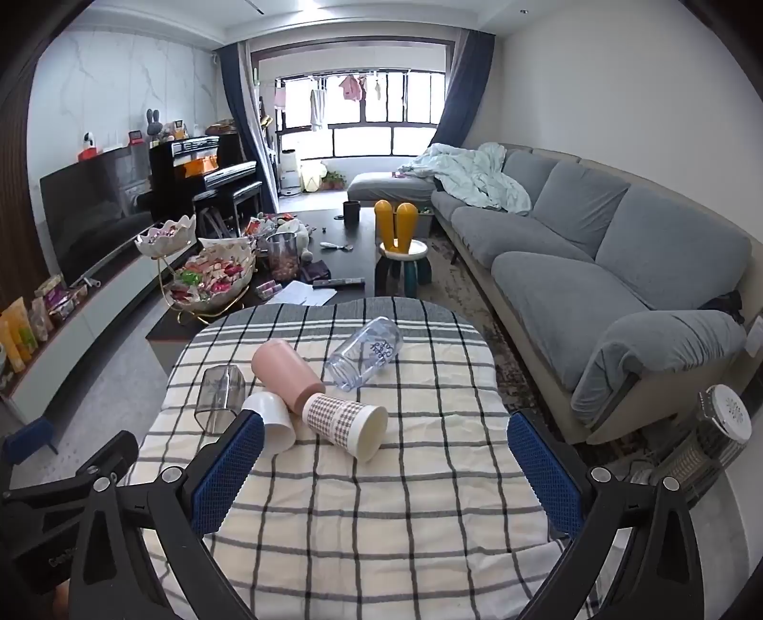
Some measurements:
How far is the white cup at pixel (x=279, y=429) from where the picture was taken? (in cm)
31.9 centimeters

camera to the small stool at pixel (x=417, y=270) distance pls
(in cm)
162.0 centimeters

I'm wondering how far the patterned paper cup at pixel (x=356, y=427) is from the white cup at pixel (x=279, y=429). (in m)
0.095 meters

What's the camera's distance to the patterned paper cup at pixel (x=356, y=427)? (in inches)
12.2 inches

